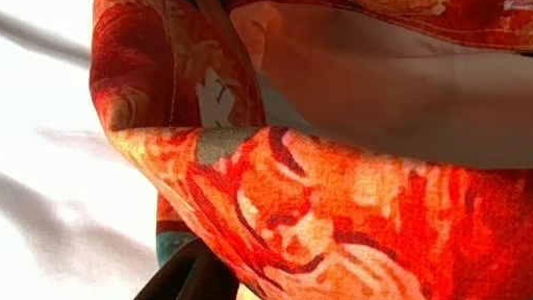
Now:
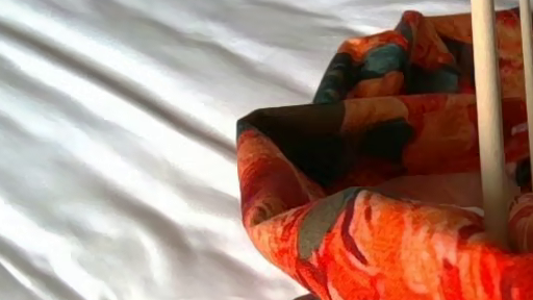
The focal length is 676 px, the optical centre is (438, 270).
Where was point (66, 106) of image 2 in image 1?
out of view
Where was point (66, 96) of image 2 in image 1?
out of view
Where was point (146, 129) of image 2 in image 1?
out of view
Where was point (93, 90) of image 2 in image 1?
out of view
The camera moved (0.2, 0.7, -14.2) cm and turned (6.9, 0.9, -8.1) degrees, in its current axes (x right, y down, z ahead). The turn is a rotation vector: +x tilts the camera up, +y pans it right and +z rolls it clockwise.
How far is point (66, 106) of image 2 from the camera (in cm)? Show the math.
Same point in image 1: out of view, so can't triangulate
Estimated depth ≈ 44.4 cm
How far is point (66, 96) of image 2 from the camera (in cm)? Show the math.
Same point in image 1: out of view, so can't triangulate
Estimated depth ≈ 44.8 cm
